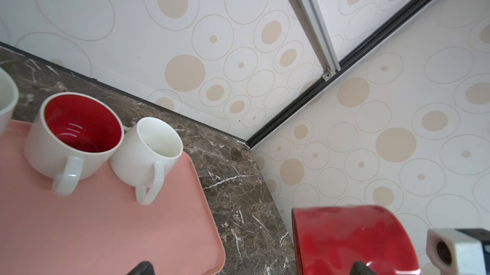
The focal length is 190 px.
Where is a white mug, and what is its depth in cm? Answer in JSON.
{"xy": [149, 151], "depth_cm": 29.1}
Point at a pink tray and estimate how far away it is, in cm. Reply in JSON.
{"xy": [57, 247], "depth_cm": 22.6}
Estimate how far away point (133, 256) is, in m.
0.281
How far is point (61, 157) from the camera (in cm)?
22.3
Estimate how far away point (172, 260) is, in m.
0.321
